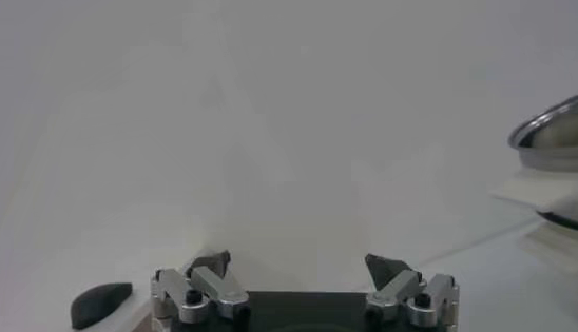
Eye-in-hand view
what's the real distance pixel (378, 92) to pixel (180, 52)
It comes to 36.3cm.
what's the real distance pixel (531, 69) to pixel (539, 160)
It comes to 38.1cm.
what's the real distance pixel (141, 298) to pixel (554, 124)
It comes to 58.1cm.
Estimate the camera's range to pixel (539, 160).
30.3cm, roughly.
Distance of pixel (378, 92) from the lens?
61.8cm, roughly.
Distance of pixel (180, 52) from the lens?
Close to 63.3cm.
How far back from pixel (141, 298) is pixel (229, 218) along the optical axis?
Estimated 17.7cm.
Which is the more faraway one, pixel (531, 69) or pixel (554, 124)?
Pixel (531, 69) is farther.
